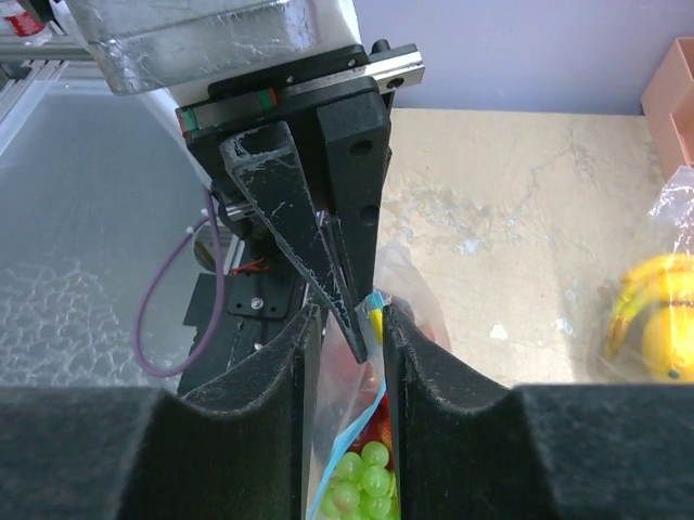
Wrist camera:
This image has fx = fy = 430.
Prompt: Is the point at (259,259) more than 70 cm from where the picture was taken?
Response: no

